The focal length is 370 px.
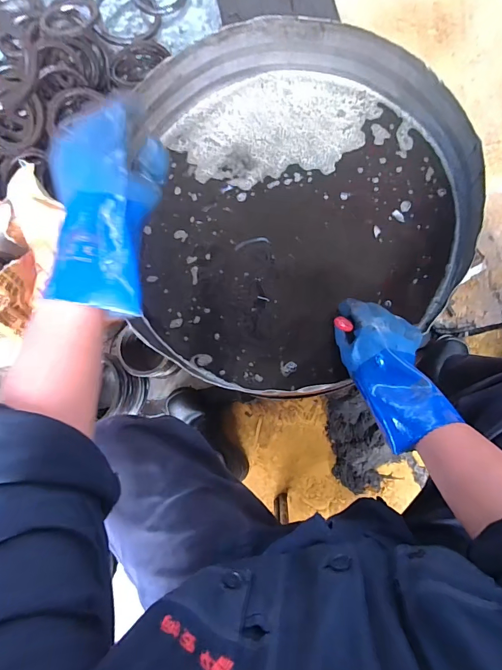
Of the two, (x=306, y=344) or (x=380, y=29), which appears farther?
(x=380, y=29)

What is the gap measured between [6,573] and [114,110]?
380 mm

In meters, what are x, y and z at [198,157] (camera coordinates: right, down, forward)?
(-0.085, -0.292, 0.665)

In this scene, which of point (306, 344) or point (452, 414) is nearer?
point (452, 414)

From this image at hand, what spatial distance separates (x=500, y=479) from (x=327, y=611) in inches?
7.77

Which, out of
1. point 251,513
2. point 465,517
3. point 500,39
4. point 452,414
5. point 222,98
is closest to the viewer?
point 465,517

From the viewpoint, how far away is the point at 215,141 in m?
0.67

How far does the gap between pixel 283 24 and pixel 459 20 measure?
0.66m

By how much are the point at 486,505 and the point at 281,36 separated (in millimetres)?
693

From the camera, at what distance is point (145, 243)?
2.139 feet

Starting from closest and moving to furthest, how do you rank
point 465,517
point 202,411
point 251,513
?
point 465,517
point 251,513
point 202,411

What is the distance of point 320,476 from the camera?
2.709 feet

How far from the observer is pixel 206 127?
2.200ft

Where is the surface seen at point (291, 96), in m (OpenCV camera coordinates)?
(0.072, -0.395, 0.662)

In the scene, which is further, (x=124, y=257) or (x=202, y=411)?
(x=202, y=411)

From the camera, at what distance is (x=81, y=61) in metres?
0.96

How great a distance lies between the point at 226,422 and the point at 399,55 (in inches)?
28.89

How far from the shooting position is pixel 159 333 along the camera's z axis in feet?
2.02

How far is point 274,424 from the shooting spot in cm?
85.8

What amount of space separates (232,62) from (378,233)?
1.164 ft

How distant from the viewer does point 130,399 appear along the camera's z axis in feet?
2.63

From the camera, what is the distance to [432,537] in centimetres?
42.0

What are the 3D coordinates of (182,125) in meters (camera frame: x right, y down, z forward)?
(-0.112, -0.349, 0.678)
